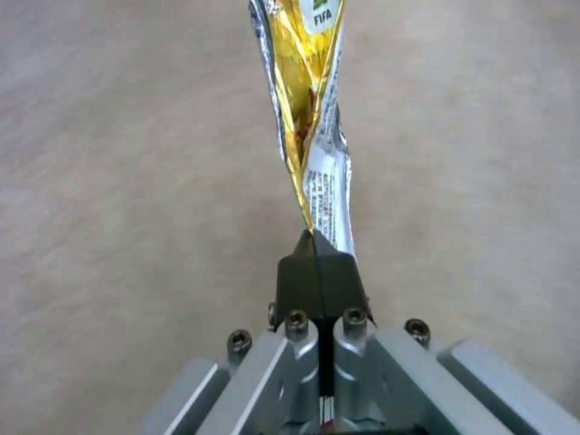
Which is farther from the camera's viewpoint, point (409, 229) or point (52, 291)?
point (409, 229)

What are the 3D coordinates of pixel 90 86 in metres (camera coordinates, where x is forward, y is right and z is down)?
(0.289, -0.195, -0.094)

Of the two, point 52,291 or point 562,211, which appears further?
point 562,211

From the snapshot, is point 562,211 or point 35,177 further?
point 562,211

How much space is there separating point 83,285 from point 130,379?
69 millimetres

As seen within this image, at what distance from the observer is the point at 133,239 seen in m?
0.256

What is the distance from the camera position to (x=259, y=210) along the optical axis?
0.952 feet

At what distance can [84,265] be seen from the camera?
242 millimetres

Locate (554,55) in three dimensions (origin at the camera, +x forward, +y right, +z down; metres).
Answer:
(0.490, 0.442, -0.199)

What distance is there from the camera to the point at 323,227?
139mm

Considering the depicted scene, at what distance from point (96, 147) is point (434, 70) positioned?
41.9 centimetres

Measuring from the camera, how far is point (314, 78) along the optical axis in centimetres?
12.7

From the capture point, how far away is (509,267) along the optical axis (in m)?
0.340

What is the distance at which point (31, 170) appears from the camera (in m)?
0.254

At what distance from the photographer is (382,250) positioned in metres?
0.308

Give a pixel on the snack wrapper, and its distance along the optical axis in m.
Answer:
(308, 109), 0.128 m

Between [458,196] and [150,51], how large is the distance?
0.372m

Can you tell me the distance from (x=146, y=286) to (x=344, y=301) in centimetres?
20.3
